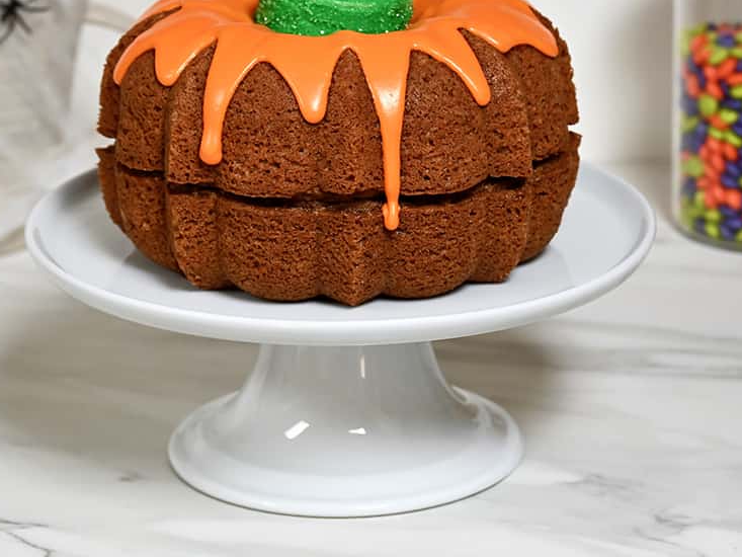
As far as I can tell, the white cake stand near (344, 359) is 131 cm from the camera.
The white cake stand near (344, 359) lies at a distance from the black plastic spider near (11, 5) of about 35 cm.
Tip to tip, the white cake stand near (344, 359) measures about 28 cm.
The z-distance from the camera to the black plastic spider near (11, 5) is 153 cm.
